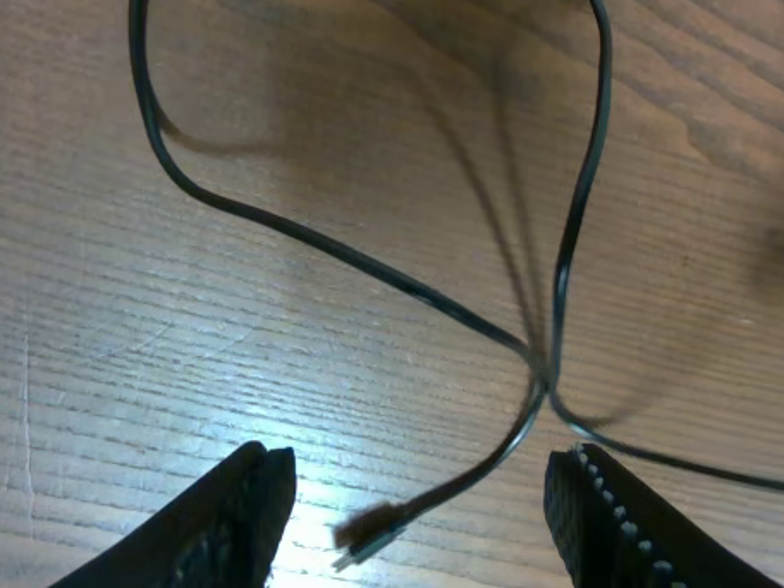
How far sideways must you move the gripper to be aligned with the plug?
left: 18 mm
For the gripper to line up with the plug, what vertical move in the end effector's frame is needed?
down: 95 mm
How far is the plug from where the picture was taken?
about 197 mm
